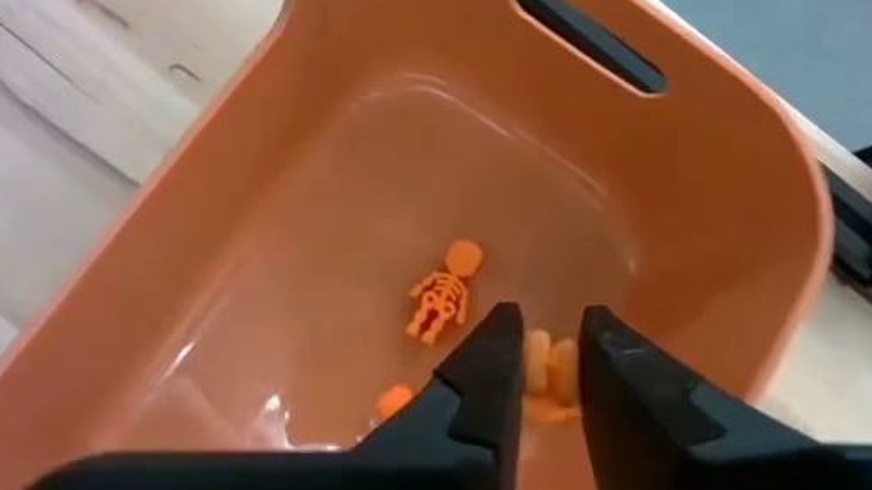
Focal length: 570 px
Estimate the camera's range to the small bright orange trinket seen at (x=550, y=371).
About 0.106 m.
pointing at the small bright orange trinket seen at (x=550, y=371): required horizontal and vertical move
Left by 0.002 m, down by 0.004 m.
